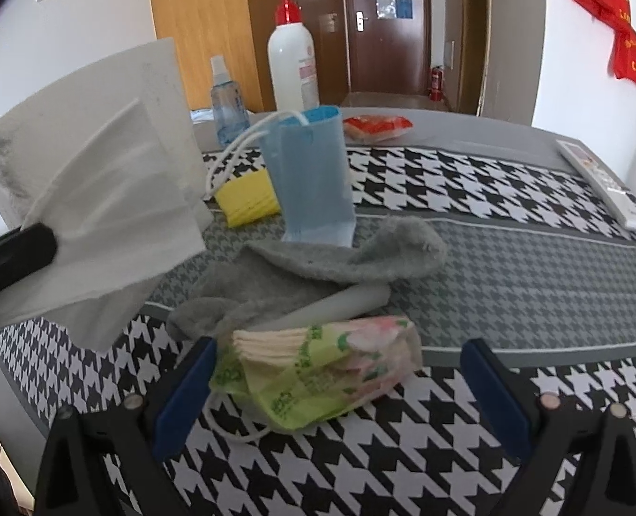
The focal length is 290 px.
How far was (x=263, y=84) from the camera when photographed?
1241 millimetres

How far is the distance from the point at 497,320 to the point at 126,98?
0.28 metres

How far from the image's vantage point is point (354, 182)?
9.79 inches

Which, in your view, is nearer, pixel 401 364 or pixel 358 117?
pixel 401 364

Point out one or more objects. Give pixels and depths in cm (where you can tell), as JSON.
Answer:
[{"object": "grey sock", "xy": [340, 262], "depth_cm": 14.5}, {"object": "remote", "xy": [598, 183]}, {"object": "blue face mask", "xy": [314, 183], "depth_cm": 15.6}, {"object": "white tube", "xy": [340, 307], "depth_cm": 12.9}]

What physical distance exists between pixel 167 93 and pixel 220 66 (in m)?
0.15

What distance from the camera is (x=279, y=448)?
10.6 cm

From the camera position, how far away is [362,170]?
10.35 inches

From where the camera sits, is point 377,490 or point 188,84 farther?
point 188,84

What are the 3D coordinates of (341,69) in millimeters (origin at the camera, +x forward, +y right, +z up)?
(2796, 235, 2186)

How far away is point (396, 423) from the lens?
0.355 ft

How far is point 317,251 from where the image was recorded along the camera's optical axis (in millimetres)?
157

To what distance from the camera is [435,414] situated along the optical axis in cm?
10.7

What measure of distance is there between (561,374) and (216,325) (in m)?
0.18

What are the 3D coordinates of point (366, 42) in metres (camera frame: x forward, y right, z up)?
(2.772, 0.535, 2.656)

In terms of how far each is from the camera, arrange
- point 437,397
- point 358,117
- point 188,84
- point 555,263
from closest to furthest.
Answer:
point 437,397 → point 555,263 → point 358,117 → point 188,84

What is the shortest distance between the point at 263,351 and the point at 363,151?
0.25 metres

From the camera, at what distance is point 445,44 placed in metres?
2.40
